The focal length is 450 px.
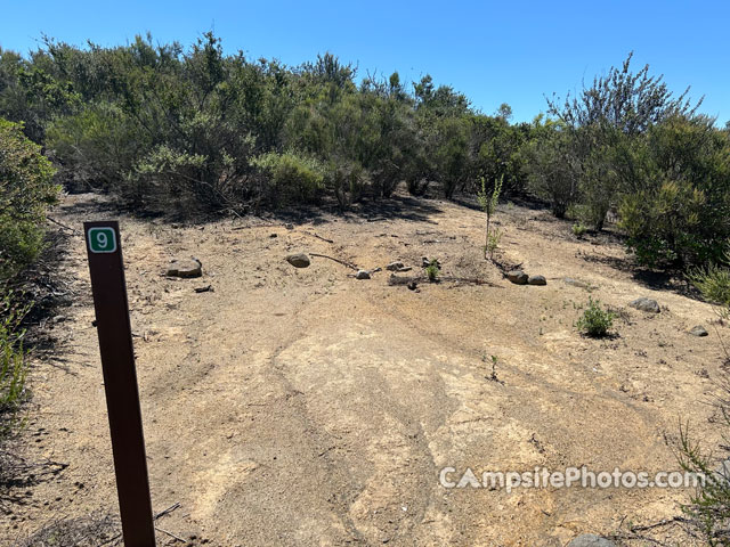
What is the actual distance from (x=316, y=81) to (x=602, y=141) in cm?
1950

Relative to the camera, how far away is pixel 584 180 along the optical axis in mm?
11875

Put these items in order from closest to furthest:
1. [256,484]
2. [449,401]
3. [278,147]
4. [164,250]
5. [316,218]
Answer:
1. [256,484]
2. [449,401]
3. [164,250]
4. [316,218]
5. [278,147]

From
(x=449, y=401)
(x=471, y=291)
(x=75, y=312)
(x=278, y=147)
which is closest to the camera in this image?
(x=449, y=401)

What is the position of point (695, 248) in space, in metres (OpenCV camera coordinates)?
(6.18, -0.46, 8.51)

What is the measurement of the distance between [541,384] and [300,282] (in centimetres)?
434

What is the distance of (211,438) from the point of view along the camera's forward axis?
3.60 meters

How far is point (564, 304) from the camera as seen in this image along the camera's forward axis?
6852mm

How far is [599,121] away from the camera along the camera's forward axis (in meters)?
14.8

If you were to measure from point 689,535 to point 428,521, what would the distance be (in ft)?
4.85

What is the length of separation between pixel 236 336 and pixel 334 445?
2523 mm

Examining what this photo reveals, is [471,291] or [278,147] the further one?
[278,147]

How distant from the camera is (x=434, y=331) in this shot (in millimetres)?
5934

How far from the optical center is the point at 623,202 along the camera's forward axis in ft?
30.1

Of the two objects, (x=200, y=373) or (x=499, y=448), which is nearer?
(x=499, y=448)

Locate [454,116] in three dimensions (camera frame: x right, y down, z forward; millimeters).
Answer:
(3488, -6109, 17703)

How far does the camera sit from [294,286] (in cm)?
747

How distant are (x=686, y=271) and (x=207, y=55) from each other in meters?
14.1

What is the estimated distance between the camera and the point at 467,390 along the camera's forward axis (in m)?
4.32

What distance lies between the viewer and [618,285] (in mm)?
8086

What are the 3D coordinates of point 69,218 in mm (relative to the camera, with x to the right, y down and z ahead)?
(-7896, -1476, 12125)

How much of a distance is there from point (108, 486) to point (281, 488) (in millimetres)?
1142

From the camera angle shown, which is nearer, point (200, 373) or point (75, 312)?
point (200, 373)
